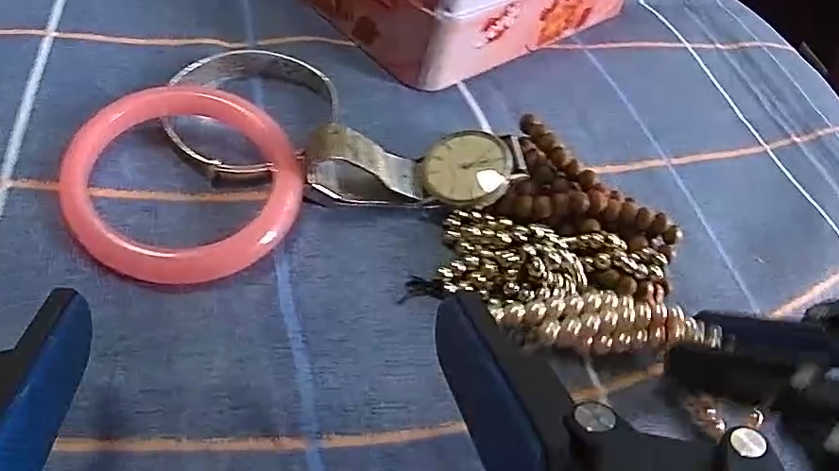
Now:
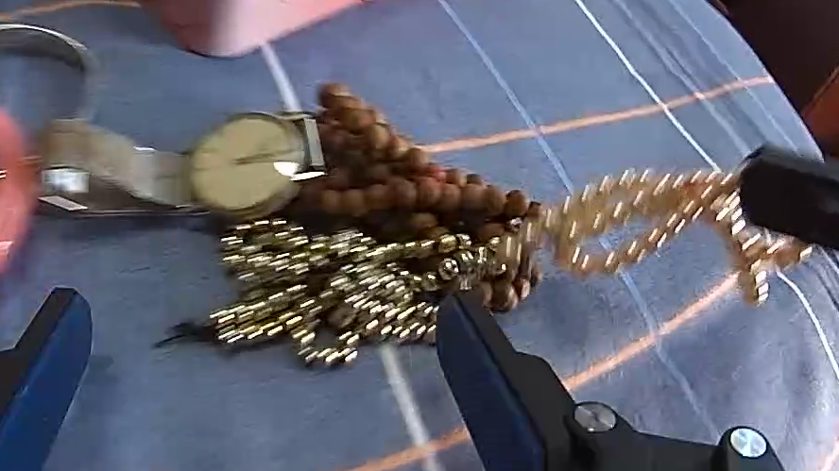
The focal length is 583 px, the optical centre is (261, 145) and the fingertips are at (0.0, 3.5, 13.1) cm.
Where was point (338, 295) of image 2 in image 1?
[535, 274]
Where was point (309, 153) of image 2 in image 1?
[516, 161]
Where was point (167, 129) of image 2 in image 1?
[398, 143]
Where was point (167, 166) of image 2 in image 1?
[406, 169]
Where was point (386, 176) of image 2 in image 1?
[567, 188]
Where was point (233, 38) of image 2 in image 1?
[439, 76]
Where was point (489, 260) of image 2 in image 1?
[639, 266]
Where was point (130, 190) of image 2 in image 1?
[384, 183]
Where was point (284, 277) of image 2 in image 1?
[495, 257]
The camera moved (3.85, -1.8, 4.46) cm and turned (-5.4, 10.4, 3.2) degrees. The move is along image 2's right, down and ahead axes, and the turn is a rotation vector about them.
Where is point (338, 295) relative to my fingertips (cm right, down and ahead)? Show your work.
Same point in image 1: (535, 274)
Lens distortion: too large to triangulate
Estimated depth ~ 13.8 cm
Right of the camera ~ 1.9 cm
Down from the camera ~ 3.7 cm
Offset = (right, down, depth) - fingertips = (1.9, 3.7, 13.8) - (0.0, 3.5, 13.1) = (1.9, 0.2, 0.7) cm
If I closed now, would that point be between the fingertips? maybe
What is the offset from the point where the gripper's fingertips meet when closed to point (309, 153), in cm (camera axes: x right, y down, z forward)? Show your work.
Same point in image 1: (516, 161)
Lens distortion: too large to triangulate
Estimated depth ~ 15.0 cm
Right of the camera = (x - centre x) * depth / focal length = (309 - 261) * 15.0 / 583 = 1.2 cm
Down from the camera = (y - centre y) * depth / focal length = (153 - 145) * 15.0 / 583 = 0.2 cm
Offset = (right, down, depth) - fingertips = (1.2, 0.2, 15.0) - (0.0, 3.5, 13.1) = (1.2, -3.3, 1.9) cm
If I closed now, would that point be between the fingertips? no
